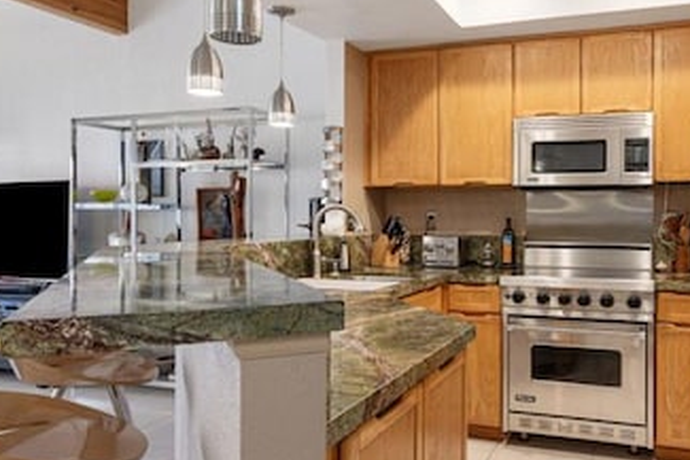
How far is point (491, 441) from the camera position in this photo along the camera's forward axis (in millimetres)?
3242

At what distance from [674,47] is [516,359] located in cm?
195

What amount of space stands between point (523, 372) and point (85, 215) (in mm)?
3854

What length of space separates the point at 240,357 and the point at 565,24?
120 inches

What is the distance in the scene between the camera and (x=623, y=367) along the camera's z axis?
113 inches

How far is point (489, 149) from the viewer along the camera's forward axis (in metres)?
3.62

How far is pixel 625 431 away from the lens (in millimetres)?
2879

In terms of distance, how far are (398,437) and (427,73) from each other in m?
3.00

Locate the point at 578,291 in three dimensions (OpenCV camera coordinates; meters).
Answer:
(1.23, 0.32, 2.97)

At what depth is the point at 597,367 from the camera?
2.95 metres

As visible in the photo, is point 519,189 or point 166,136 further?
point 166,136

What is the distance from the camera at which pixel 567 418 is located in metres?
3.02

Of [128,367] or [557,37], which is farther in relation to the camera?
[557,37]

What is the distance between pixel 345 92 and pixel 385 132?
382mm

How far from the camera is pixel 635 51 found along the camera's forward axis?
127 inches

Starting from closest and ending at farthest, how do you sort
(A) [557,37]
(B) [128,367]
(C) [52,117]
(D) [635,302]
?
(B) [128,367] → (D) [635,302] → (A) [557,37] → (C) [52,117]

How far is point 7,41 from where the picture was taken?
19.4ft

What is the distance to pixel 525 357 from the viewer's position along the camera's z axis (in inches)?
123

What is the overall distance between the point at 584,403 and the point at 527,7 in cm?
221

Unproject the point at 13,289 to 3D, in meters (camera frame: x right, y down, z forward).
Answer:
(-2.61, 0.49, 5.37)

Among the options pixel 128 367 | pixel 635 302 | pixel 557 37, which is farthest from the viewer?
pixel 557 37

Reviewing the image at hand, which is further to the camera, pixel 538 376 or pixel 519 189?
pixel 519 189

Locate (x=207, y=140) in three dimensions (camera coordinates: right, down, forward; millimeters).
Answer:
(-945, -636, 4555)
